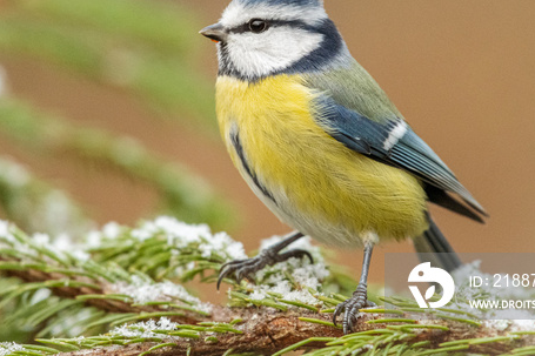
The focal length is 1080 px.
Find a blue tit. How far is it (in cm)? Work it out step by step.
Position in the image: (321, 135)
Endpoints: (233, 1), (448, 269)
Size in pixels = √((448 − 233)² + (269 − 1)²) = 344 px
True size ≈ 9.5 cm
Depth = focal length × true size ÷ size in pixels = 1080 × 9.5 ÷ 344 = 29.8 cm
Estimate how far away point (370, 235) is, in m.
0.294
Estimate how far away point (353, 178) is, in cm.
29.1
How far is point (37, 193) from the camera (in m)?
0.339
